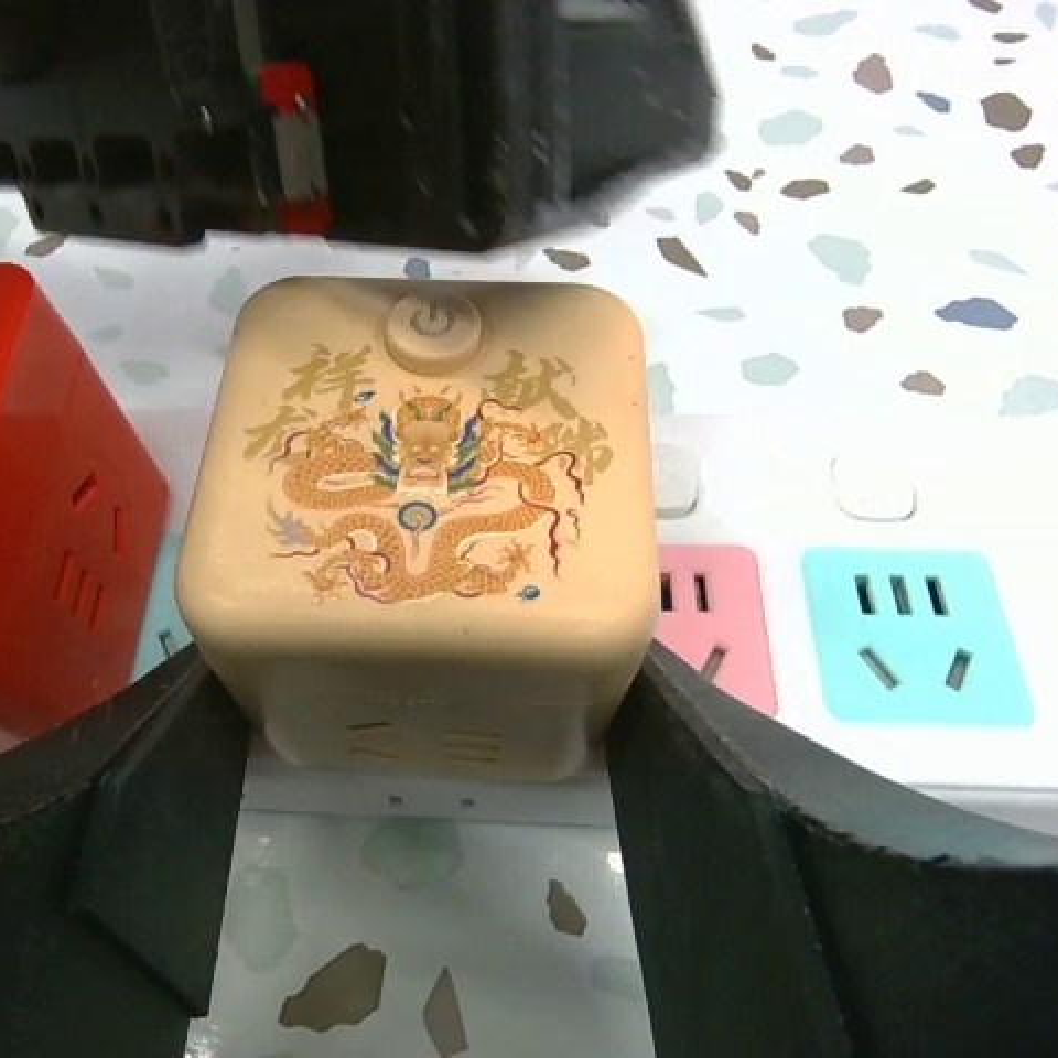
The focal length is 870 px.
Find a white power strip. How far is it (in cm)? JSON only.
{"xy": [770, 494], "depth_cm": 18.9}
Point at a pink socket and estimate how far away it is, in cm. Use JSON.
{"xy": [713, 620], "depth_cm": 17.6}
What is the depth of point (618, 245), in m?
0.224
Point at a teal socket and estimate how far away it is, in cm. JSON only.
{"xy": [911, 635], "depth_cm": 17.3}
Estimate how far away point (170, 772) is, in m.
0.101
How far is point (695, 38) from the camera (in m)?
0.130
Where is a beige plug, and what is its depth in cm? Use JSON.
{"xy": [422, 508], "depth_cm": 9.8}
